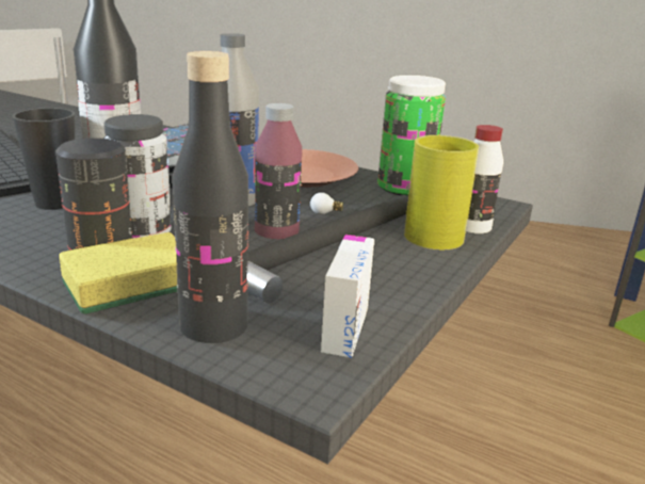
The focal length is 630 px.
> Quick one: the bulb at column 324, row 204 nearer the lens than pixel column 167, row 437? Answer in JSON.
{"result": true}
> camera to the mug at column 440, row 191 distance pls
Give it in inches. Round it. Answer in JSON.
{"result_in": 27}
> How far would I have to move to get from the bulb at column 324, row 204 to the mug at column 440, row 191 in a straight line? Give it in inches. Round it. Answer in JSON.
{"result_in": 6}
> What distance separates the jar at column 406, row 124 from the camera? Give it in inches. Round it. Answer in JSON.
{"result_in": 33}
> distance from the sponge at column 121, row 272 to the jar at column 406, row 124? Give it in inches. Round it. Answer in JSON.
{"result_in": 17}
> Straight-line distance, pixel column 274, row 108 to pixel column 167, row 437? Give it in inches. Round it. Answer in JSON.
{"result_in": 46}
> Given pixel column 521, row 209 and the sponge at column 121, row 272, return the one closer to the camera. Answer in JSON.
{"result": "sponge at column 121, row 272"}
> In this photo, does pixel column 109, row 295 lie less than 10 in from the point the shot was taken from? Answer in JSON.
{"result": false}
